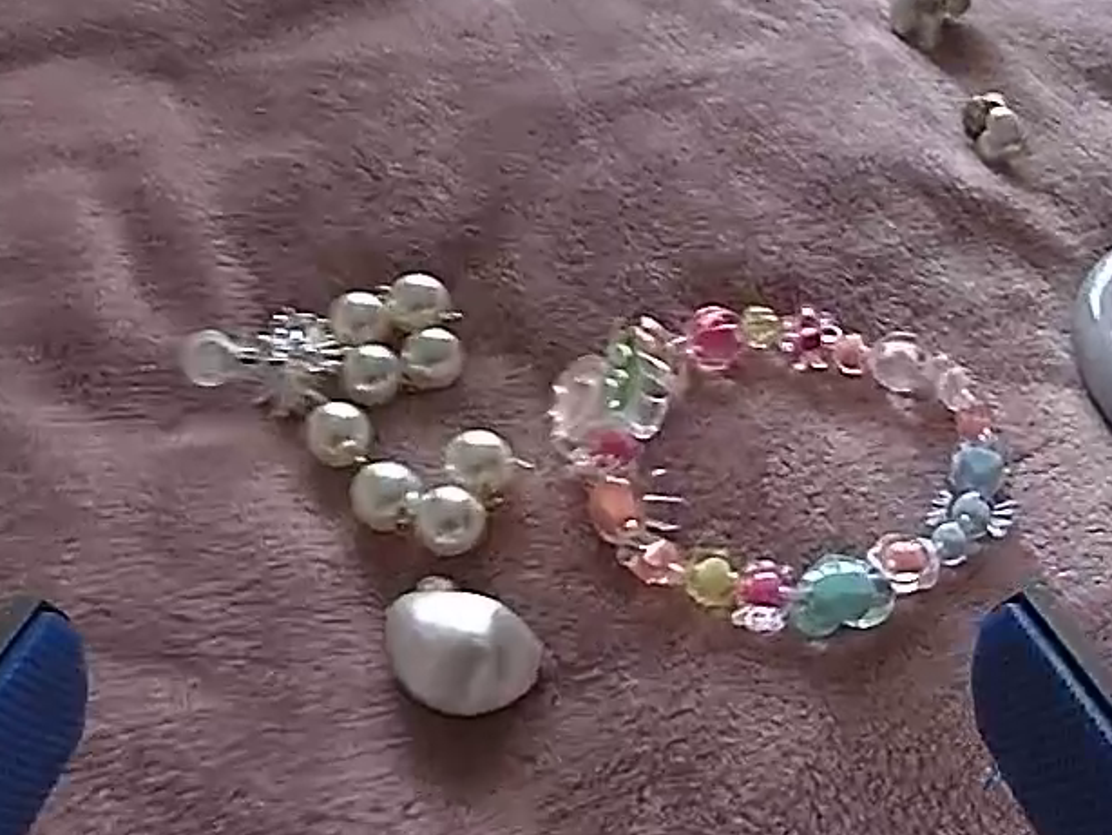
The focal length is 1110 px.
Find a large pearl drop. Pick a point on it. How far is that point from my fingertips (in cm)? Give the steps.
Where the fingertips would meet: at (512, 585), depth ≈ 13.1 cm
Large pearl drop: at (462, 649), depth ≈ 15.8 cm
Forward = object depth − fingertip depth = 15.8 − 13.1 = 2.7 cm
Right of the fingertips ≈ -0.7 cm
Down from the fingertips ≈ 1.7 cm
Total distance = √(forward² + right² + down²) = √(2.7² + (-0.7)² + 1.7²) = 3.3 cm
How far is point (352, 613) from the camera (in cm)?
17.0
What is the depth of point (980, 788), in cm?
14.9
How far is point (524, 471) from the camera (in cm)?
19.0
